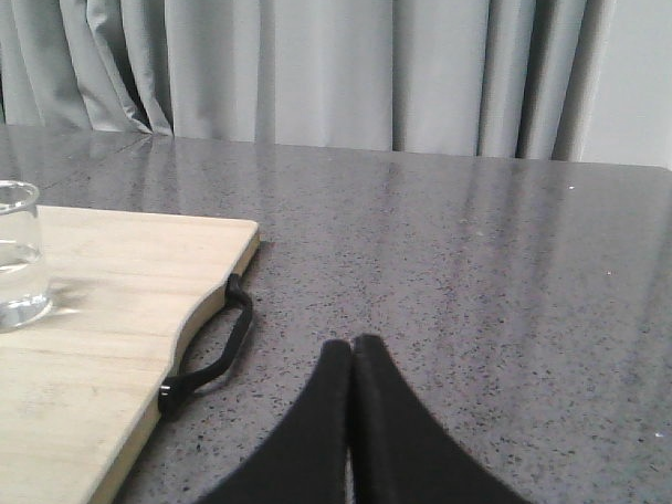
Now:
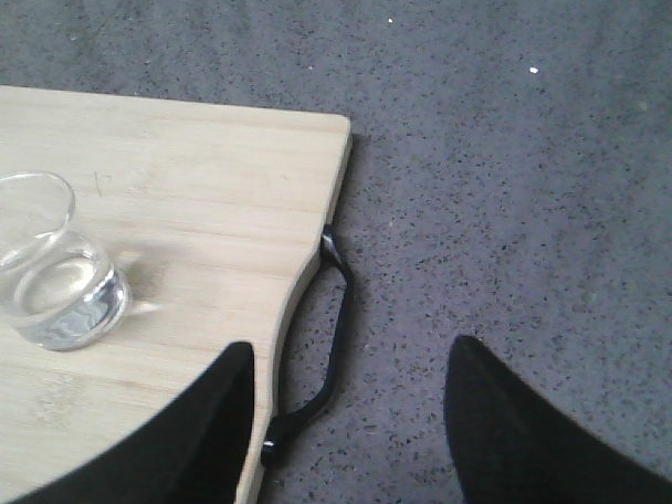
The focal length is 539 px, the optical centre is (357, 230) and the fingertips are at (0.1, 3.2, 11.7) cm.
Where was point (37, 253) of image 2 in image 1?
out of view
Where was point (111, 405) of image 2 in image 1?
[25, 363]
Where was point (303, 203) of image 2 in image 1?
[214, 260]
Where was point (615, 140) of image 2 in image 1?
[459, 248]
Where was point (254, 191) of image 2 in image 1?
[174, 254]
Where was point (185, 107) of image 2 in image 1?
[122, 214]
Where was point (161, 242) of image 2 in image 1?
[90, 278]
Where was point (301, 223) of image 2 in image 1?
[211, 269]
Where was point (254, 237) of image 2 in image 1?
[171, 276]
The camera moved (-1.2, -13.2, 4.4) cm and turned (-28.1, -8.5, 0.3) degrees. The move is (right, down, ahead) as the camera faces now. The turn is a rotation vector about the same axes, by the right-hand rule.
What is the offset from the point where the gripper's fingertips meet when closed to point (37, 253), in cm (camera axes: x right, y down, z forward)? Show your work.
In image 1: out of view, so can't triangulate
Depth by eye ≈ 21.5 cm
Right of the camera ≈ -12.6 cm
Down from the camera ≈ 0.9 cm
From the fingertips = (right, down, depth) − fingertips = (-12.6, 0.9, 21.5) − (0.1, 3.2, 11.7) = (-12.7, -2.3, 9.8) cm
Between the fingers? no
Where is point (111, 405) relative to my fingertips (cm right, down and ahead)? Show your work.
In image 1: (25, 363)
Lens distortion: small
Without the rotation = (25, 363) rotated by (28.1, 8.5, -0.3) degrees = (127, 94)
Parallax in y = 94 − 405 = -311 px
Pixels from centre = 94 − 230 = -136 px
Depth = (focal length × move down − pixels from centre × move ahead) / parallax = (539 × (-13.2) − (-136) × 4.4) / (-311) = (-7114.8 − (-598.4)) / (-311) = -6516.4 / (-311) = 21.0 cm
Right of the camera ≈ -9.4 cm
Down from the camera ≈ 6.7 cm
From the fingertips = (right, down, depth) − fingertips = (-9.4, 6.7, 21.0) − (0.1, 3.2, 11.7) = (-9.5, 3.5, 9.3) cm
Between the fingers? no
